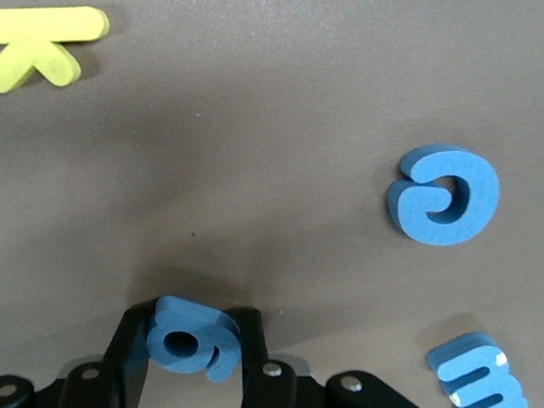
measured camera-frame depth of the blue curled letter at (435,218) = 14.2cm
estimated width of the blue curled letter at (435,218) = 2.9cm
